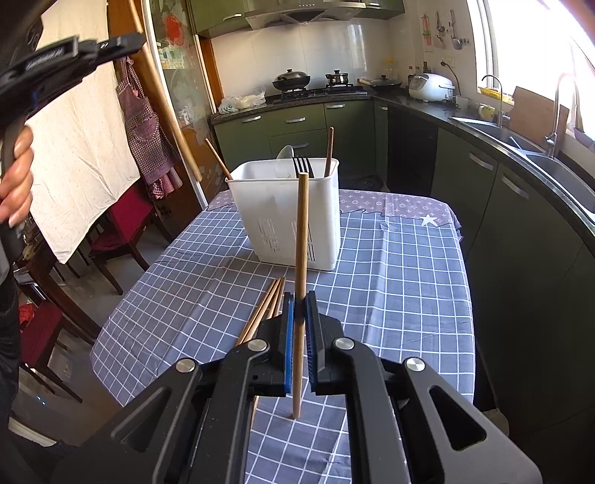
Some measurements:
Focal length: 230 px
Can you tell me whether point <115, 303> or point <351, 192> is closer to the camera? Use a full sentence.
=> Comparing how far point <115, 303> and point <351, 192> are from the camera, the nearer is point <351, 192>.
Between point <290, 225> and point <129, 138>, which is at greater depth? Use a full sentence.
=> Given point <290, 225> and point <129, 138>, the farther one from the lens is point <129, 138>.
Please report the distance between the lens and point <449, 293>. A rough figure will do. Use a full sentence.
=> From where the picture was taken, point <449, 293> is about 27 cm away.
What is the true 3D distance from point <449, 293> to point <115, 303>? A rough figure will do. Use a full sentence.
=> Measured in 3D, the distance from point <449, 293> to point <115, 303> is 192 cm.
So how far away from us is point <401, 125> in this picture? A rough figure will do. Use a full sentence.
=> The camera sees point <401, 125> at a depth of 113 cm.
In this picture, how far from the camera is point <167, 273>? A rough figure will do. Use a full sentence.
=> Relative to the camera, point <167, 273> sits at a depth of 40 cm.
